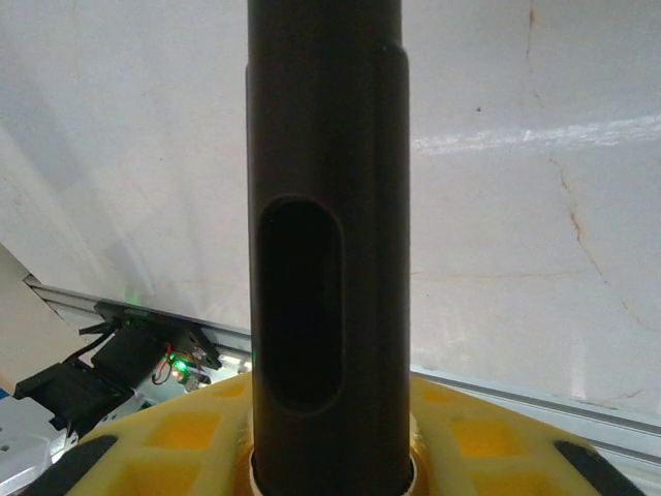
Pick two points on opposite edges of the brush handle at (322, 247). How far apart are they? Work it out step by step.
Physical span ≈ 2.3 cm
Opposite edges: (249, 249), (409, 246)
Span in pixels = √((409 − 249)² + (249 − 246)²) = 160 px
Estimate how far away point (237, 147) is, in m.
0.209
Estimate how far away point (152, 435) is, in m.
0.070
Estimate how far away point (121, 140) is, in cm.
25.5
